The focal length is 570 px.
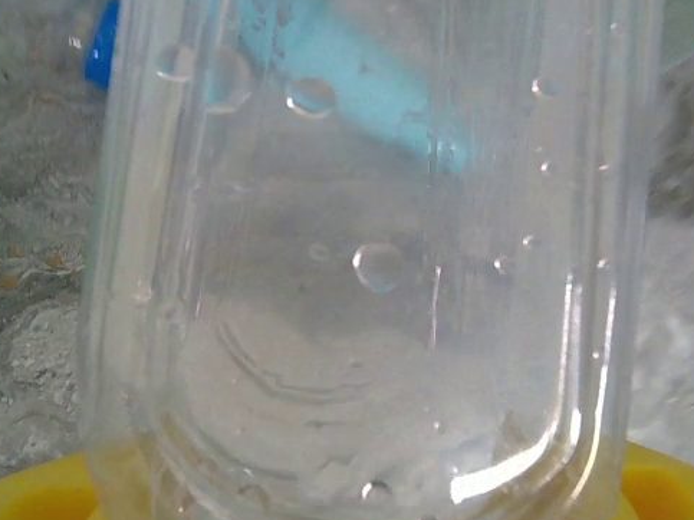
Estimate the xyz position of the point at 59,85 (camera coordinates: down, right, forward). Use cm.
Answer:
(-6.6, -10.9, 20.7)

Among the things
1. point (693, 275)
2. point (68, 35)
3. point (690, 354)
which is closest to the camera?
point (68, 35)

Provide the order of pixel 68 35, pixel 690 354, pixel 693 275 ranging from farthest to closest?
1. pixel 693 275
2. pixel 690 354
3. pixel 68 35

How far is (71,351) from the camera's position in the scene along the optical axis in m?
0.183

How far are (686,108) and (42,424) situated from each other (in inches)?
15.42

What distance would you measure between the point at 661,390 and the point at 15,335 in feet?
0.916

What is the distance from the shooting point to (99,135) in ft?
0.679

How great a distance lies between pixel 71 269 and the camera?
189mm

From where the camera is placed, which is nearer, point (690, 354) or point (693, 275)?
point (690, 354)

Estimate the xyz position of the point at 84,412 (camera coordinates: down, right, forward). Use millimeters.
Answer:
(49, -84, 177)

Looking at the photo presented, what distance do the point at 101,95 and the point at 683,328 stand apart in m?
0.298

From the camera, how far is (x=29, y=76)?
20.3cm

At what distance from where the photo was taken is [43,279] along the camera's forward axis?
0.185 m

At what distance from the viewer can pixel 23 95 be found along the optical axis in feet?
0.657

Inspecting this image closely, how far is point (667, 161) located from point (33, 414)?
346 mm

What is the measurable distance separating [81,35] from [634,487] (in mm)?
203

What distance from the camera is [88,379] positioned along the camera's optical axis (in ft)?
0.601

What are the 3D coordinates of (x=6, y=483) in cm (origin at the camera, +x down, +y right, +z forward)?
(2.8, -4.2, 6.9)

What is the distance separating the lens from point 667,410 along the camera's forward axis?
0.898 feet

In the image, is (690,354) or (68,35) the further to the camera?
(690,354)

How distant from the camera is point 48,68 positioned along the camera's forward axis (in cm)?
20.7

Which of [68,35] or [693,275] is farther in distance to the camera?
[693,275]

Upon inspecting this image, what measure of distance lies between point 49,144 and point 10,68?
33 mm
